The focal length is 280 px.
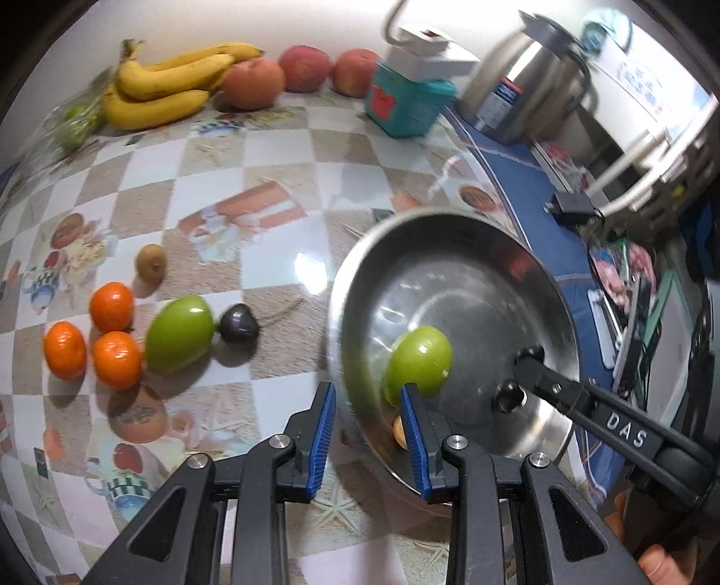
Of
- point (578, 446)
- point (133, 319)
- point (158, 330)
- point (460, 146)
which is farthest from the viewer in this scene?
point (460, 146)

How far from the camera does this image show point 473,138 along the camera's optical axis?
0.343 metres

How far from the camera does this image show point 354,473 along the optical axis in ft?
0.516

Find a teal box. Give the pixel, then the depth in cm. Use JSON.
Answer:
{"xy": [405, 106], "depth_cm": 23.7}

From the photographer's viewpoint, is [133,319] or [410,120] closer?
[133,319]

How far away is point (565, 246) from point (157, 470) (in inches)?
20.28

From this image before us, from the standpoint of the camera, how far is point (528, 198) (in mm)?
327

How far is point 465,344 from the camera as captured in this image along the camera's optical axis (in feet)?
0.691

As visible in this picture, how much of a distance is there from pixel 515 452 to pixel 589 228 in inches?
16.52

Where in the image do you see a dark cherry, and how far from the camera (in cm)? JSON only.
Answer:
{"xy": [238, 325], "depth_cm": 15.0}

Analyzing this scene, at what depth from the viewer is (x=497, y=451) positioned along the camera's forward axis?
0.612 feet

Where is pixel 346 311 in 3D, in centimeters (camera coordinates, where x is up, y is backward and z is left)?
(0.3, -16.1, 1.1)

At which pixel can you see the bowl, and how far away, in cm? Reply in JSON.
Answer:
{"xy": [457, 292], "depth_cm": 22.5}

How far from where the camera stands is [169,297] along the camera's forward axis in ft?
0.522

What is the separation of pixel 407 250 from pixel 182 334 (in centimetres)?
16.8

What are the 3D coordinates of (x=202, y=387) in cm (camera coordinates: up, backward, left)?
(-4.4, -14.9, 10.3)

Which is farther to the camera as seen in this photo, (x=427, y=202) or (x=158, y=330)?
(x=427, y=202)

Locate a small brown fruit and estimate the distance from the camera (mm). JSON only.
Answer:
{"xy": [152, 263], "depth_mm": 142}

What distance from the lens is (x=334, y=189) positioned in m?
0.223

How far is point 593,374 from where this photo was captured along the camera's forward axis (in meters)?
0.254

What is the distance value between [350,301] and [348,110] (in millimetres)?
279

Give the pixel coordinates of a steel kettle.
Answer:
(527, 86)
